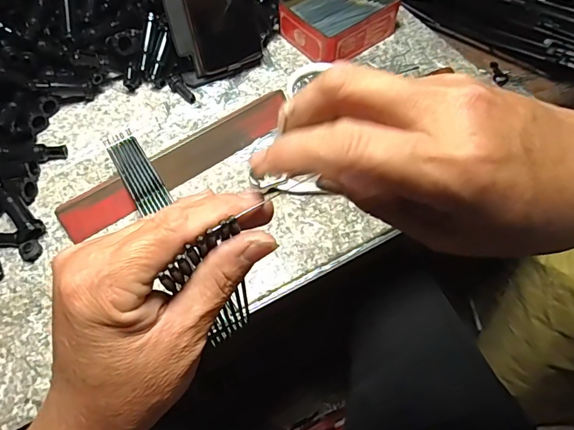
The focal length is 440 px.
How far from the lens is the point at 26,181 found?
1.371 ft

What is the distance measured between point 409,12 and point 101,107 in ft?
1.38

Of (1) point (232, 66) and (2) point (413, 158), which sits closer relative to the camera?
(2) point (413, 158)

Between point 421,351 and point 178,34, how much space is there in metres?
0.44

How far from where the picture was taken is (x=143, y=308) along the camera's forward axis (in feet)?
0.54

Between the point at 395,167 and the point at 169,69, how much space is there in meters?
0.43

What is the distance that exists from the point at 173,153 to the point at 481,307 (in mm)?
663

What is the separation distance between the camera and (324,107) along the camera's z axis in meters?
0.17

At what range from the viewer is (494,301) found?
81.5 cm

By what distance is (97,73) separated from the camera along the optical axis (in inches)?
18.99

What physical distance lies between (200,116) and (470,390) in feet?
1.34

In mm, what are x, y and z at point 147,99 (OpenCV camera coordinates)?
(-166, -138, 505)

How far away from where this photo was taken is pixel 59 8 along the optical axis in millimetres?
486

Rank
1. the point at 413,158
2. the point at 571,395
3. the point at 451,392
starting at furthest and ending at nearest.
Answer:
the point at 571,395 > the point at 451,392 > the point at 413,158

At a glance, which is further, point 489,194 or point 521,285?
point 521,285

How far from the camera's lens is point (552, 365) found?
0.78m

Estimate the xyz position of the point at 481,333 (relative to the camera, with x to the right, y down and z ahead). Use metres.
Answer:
(0.365, 0.222, 0.879)

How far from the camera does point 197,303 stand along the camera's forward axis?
176mm

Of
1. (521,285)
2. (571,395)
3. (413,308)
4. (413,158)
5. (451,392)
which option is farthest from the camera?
(571,395)

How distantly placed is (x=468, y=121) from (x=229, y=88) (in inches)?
15.91

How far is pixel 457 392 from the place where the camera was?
0.47 metres

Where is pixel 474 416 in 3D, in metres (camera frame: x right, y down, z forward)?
(0.181, 0.196, 0.458)

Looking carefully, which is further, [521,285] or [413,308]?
[521,285]
